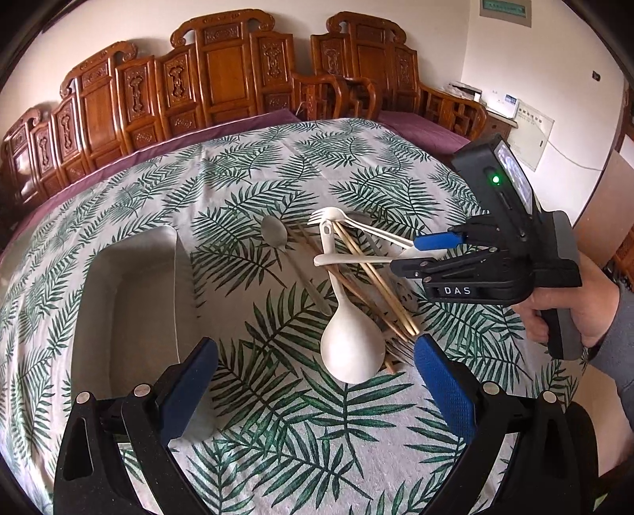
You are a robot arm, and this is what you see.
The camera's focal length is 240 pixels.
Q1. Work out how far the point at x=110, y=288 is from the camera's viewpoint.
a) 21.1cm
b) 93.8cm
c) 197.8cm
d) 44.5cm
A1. a

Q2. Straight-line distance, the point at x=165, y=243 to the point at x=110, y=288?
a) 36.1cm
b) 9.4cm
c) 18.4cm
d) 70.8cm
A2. b

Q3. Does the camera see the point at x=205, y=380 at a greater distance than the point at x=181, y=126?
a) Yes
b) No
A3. b

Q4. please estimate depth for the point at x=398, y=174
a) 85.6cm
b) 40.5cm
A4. b

